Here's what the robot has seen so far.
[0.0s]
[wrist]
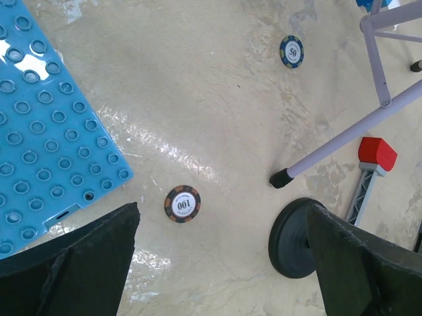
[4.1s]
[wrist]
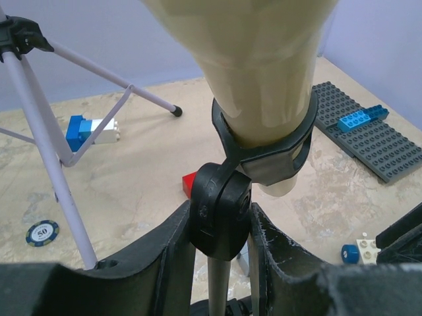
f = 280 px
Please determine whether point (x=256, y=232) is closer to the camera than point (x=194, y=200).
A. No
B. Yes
B.
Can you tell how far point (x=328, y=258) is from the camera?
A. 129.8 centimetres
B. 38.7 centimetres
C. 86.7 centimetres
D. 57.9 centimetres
B.
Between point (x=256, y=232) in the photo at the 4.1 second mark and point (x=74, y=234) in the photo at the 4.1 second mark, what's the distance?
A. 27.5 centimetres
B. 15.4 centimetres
A.
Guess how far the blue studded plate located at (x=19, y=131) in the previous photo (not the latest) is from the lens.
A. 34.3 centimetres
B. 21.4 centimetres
B.
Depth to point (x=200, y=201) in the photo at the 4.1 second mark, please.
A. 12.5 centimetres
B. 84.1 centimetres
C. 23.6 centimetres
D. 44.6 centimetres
A.
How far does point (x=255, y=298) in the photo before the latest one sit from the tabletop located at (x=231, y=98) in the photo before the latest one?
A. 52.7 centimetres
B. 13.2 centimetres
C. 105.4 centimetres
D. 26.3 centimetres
D.
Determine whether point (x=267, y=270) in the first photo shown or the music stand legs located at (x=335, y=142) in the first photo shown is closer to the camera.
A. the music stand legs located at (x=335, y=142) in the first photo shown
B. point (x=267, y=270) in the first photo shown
A.
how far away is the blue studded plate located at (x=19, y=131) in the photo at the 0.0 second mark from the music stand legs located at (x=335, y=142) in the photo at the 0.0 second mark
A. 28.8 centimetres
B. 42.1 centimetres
A.
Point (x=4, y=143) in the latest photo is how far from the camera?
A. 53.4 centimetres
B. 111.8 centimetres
A.
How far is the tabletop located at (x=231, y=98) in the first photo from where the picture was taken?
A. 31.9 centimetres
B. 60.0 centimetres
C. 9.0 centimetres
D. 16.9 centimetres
A.
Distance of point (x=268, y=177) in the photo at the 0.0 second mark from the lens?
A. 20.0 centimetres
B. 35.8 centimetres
B.
